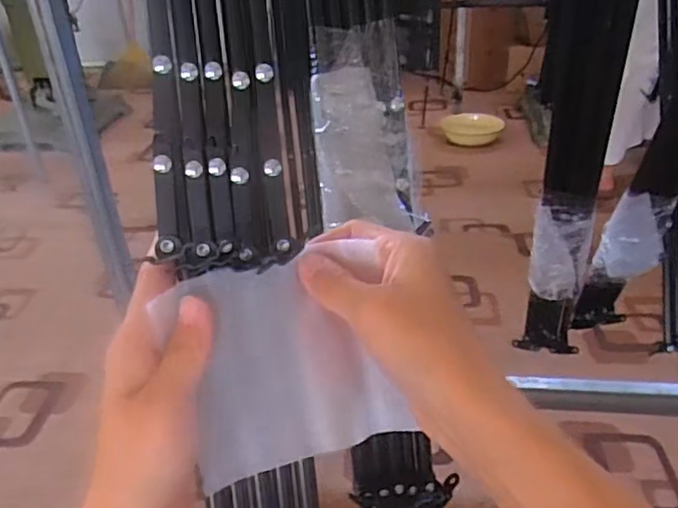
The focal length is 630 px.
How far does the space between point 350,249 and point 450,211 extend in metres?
1.883

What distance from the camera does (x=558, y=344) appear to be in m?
0.774

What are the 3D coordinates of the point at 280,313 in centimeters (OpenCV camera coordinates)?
(-2.7, 2.8, 29.8)

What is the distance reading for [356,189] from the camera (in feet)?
1.151

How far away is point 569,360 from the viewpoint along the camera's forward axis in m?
1.382

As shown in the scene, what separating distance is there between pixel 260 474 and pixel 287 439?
0.024m

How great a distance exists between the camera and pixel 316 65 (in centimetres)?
35.1

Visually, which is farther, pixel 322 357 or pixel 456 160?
pixel 456 160

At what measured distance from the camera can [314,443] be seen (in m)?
0.303

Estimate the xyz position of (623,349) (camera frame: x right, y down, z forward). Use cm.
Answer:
(65.5, 22.1, 144.6)

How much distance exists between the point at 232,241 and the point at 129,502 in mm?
118

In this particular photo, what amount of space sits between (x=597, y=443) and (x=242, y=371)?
1113 millimetres

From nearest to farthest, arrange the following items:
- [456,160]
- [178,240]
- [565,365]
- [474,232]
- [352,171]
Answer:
1. [178,240]
2. [352,171]
3. [565,365]
4. [474,232]
5. [456,160]

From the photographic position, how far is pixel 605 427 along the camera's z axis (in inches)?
48.83

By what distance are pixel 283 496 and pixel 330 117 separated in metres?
0.201

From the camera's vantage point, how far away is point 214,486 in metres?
0.293

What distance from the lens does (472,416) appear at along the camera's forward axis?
0.257m

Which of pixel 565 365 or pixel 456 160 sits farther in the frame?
pixel 456 160

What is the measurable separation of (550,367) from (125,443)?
1.263 metres

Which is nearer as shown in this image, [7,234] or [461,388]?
[461,388]

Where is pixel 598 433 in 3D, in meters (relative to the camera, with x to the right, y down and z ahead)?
(0.501, 0.347, 1.215)

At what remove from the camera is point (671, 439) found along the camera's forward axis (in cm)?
117.1

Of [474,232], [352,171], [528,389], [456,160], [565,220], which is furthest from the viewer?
[456,160]
